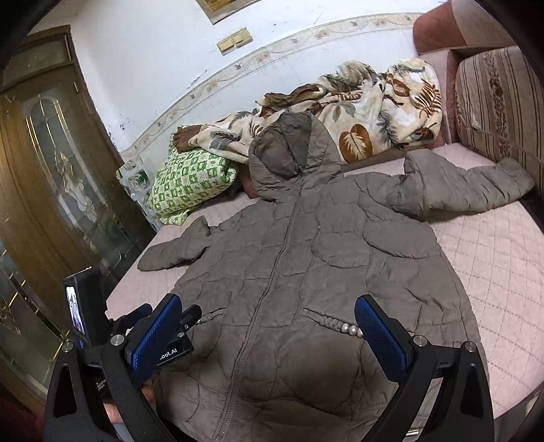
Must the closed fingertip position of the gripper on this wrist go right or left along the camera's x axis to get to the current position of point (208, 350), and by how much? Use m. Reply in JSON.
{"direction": "left", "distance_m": 0.084}

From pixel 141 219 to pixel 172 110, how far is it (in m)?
0.738

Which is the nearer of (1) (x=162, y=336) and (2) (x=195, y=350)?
(1) (x=162, y=336)

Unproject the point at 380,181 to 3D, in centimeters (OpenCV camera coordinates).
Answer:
(25.2, -11.9, 41.1)

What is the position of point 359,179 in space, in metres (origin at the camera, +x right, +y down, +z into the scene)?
(0.223, -0.134, 0.465)

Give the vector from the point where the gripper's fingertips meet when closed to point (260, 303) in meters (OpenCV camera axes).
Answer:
(-0.013, 0.063, 0.161)

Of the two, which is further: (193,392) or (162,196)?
(162,196)

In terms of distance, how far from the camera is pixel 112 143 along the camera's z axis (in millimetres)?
1049

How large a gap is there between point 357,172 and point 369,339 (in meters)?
0.614

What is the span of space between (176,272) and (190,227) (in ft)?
0.455

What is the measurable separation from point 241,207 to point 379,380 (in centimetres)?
70.9

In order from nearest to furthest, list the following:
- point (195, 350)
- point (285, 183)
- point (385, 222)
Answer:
point (195, 350) → point (385, 222) → point (285, 183)

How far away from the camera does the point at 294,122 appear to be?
1.790 feet

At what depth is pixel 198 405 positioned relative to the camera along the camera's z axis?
184 millimetres

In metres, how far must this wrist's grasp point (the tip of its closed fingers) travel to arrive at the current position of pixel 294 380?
0.124

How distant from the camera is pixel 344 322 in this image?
20.7cm

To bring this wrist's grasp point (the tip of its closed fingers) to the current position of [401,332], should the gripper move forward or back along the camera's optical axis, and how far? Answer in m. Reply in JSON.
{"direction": "back", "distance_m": 0.061}

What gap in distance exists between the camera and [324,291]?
25.9 cm

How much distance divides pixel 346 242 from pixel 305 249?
73 millimetres

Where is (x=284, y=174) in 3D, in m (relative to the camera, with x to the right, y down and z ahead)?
(0.048, -0.189, 0.641)

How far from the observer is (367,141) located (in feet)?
1.772

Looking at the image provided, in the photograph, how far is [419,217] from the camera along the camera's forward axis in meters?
0.281

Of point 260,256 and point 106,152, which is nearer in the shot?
point 260,256

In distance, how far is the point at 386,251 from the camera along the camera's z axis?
10.31 inches

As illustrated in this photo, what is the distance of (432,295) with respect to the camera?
0.172 metres

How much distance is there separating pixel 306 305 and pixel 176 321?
0.622ft

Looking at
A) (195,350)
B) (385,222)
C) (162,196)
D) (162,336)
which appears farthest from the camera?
(162,196)
